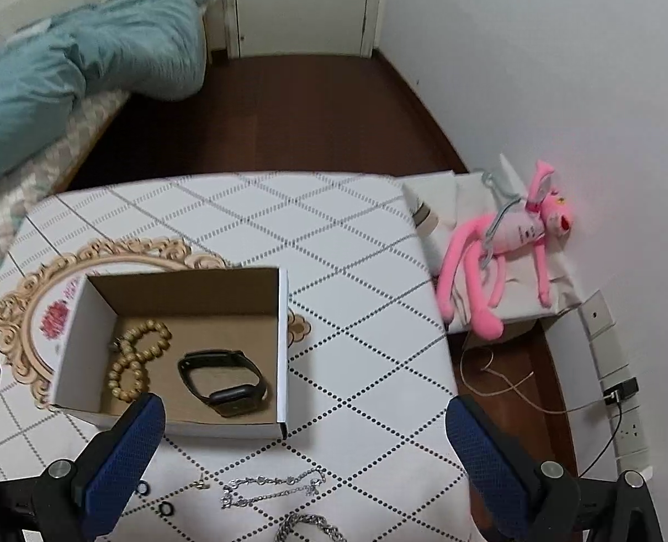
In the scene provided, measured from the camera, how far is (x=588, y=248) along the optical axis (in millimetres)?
589

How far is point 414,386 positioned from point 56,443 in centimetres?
34.3

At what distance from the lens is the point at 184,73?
37.32 inches

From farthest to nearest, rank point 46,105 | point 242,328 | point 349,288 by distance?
point 46,105
point 349,288
point 242,328

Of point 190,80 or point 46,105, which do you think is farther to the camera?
point 190,80

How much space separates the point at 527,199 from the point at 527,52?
0.43 m

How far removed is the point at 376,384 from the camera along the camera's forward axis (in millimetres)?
284

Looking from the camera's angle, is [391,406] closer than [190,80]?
Yes

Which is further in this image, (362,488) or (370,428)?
(370,428)

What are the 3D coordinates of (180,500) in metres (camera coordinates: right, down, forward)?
(-0.119, 0.181, 0.204)

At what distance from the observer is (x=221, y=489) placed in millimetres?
216

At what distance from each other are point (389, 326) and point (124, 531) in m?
0.31

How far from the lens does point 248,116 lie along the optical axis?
4.424 ft

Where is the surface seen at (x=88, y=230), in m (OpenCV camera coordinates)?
(-0.314, -0.060, 0.355)

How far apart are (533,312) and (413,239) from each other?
1.469ft

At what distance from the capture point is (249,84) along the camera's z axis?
1.56 metres

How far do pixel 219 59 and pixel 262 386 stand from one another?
2.26 metres

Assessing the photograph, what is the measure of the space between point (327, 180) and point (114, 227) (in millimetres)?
282

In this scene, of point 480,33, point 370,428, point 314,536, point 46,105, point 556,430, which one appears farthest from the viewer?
point 480,33

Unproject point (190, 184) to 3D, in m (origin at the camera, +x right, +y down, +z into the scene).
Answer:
(-0.187, -0.118, 0.411)

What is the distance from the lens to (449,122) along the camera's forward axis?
1.20 m

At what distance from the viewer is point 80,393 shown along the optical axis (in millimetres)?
208

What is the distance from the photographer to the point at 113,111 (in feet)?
2.20
